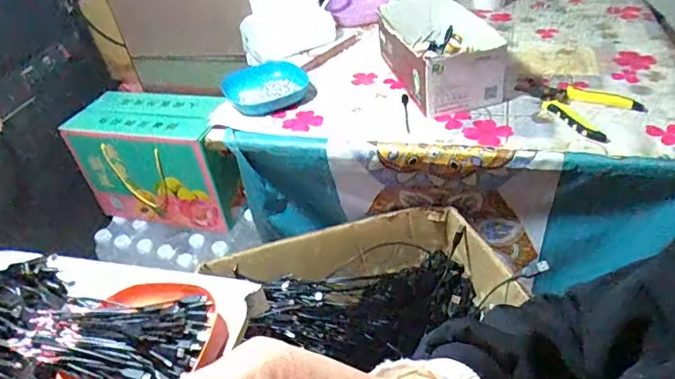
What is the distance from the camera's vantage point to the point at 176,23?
37.73 inches

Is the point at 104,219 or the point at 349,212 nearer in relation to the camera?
the point at 349,212

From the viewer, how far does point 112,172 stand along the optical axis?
1017 millimetres

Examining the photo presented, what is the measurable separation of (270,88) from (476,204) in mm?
399

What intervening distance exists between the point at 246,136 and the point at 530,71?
0.467 metres

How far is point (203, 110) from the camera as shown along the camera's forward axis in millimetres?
977

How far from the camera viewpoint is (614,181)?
649 mm

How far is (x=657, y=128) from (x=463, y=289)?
13.55 inches

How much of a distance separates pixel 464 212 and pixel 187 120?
547mm

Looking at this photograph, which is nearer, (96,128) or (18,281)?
(18,281)

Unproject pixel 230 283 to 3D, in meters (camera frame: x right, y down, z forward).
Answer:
(-0.123, 0.108, 0.571)

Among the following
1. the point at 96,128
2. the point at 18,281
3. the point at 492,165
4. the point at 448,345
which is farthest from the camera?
the point at 96,128

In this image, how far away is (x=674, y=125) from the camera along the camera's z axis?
0.663 meters

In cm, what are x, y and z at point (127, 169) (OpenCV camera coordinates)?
(-42.5, -4.0, 100.1)

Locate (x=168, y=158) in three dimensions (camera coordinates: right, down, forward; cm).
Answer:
(-32.4, -6.0, 95.0)

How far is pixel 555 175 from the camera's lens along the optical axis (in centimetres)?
66.1

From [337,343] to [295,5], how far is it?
0.624 metres

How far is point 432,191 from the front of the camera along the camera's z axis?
2.479 ft

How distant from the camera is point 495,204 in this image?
744mm

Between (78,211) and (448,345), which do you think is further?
(78,211)

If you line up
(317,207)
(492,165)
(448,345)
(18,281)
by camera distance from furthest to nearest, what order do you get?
(317,207) → (492,165) → (18,281) → (448,345)

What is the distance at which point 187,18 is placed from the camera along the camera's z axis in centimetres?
94.2

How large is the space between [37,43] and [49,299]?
0.649 metres
